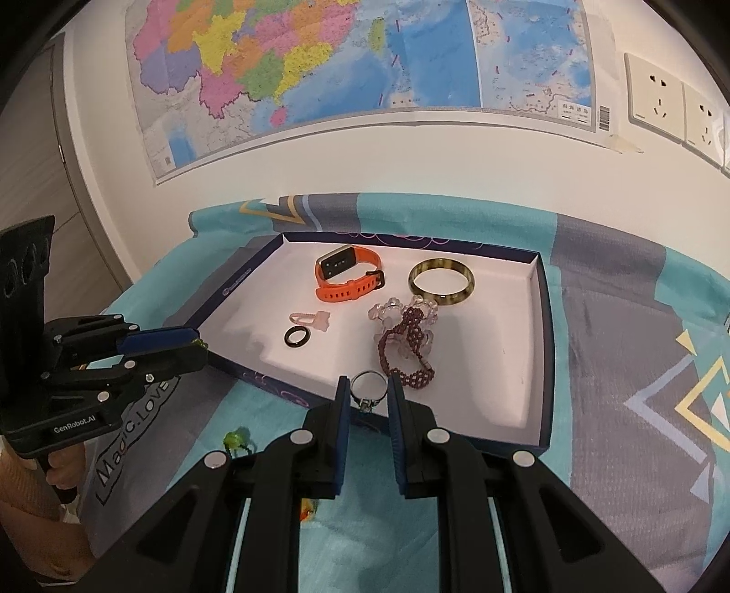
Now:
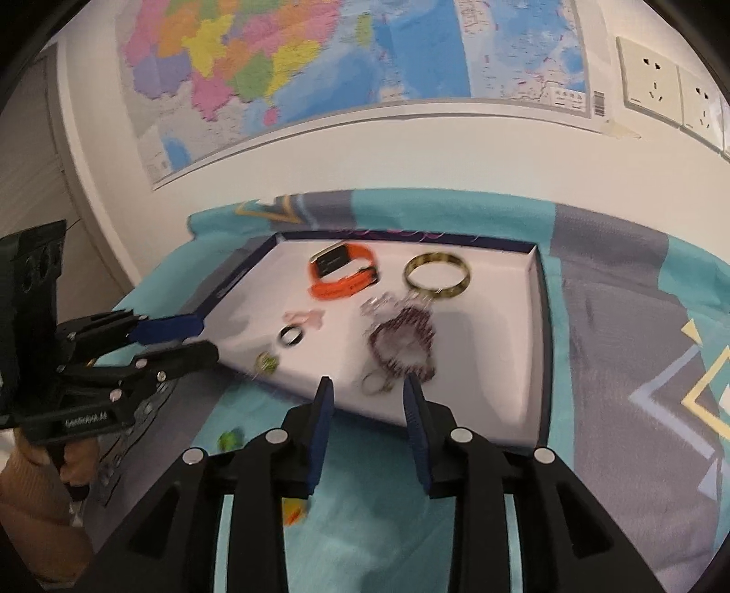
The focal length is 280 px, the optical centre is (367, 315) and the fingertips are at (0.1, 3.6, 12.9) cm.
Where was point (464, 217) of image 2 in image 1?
[468, 224]
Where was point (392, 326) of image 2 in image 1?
[397, 330]
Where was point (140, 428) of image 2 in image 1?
[140, 426]
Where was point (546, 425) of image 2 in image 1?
[548, 427]
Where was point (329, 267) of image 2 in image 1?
[335, 269]
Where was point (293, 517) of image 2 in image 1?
[303, 515]
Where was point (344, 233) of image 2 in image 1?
[350, 236]
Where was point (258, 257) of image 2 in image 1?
[263, 256]
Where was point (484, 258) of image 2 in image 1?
[488, 265]
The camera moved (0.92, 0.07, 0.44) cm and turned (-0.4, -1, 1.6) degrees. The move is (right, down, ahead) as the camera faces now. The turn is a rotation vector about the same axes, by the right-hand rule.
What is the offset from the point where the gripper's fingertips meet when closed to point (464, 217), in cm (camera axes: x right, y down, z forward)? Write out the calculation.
Match in image 1: (468, 224)
Lens distortion: small
Corrected for the turn = (468, 224) rotated by (0.4, 1, -1.6) degrees = (471, 218)
Disparity in x = 471 - 464 = 7 px, too small to triangulate
Depth: about 29.7 cm
Right of the camera: about 11.2 cm
Down from the camera: about -11.4 cm
Offset = (right, down, depth) - fingertips = (11.2, -11.4, 29.7) - (0.1, 3.6, 12.9) = (11.1, -15.0, 16.8) cm
Is that point where the fingertips would close? no
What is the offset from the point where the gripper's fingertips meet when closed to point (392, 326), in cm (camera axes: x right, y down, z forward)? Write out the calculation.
Match in image 1: (397, 330)
Lens distortion: too large to triangulate
Depth: about 20.4 cm
Right of the camera = (x - centre x) * depth / focal length = (392 - 367) * 20.4 / 280 = 1.8 cm
Down from the camera = (y - centre y) * depth / focal length = (326 - 315) * 20.4 / 280 = 0.8 cm
Offset = (right, down, depth) - fingertips = (1.8, 0.8, 20.4) - (0.1, 3.6, 12.9) = (1.7, -2.8, 7.5) cm
Is that point where the fingertips would close? no
